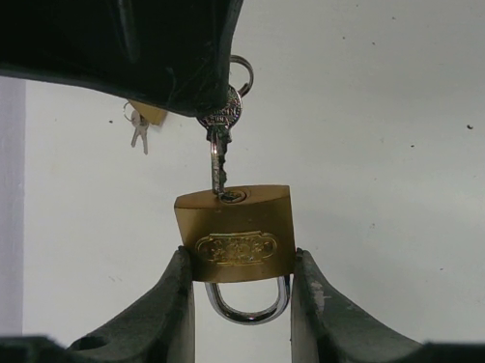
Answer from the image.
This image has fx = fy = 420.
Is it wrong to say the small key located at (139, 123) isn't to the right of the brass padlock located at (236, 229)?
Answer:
no
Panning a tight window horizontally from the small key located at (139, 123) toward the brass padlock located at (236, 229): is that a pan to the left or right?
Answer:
right
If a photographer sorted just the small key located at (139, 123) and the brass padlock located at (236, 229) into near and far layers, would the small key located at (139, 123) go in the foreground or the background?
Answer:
the background
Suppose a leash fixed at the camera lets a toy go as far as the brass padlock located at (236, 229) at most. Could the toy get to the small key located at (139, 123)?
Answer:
no
